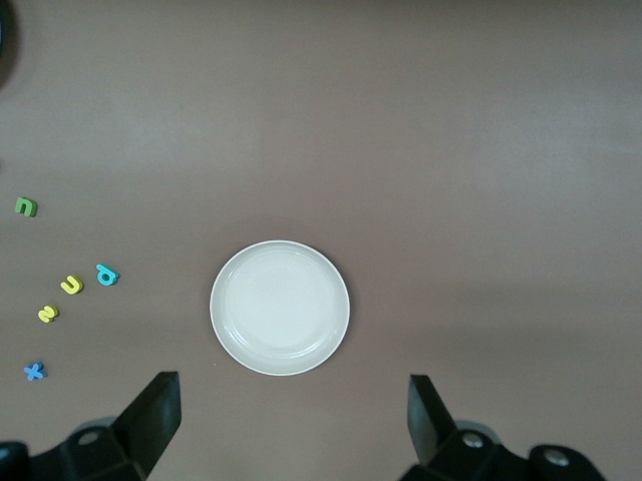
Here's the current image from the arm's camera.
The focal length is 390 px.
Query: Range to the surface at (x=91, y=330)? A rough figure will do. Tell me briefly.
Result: Close to 59 cm.
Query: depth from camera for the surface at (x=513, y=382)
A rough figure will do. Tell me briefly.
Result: Around 58 cm.
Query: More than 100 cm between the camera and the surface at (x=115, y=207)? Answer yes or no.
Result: no
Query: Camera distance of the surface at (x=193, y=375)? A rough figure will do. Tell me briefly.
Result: Looks like 59 cm.
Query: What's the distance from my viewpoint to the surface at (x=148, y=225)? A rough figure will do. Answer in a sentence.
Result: The camera is 56 cm from the surface at (x=148, y=225).
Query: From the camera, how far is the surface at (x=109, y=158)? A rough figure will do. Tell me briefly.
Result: About 55 cm from the camera.
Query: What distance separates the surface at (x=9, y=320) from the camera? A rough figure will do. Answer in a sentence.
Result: Its depth is about 59 cm.
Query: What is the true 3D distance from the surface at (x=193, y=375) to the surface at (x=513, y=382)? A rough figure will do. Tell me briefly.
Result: Somewhere around 48 cm.
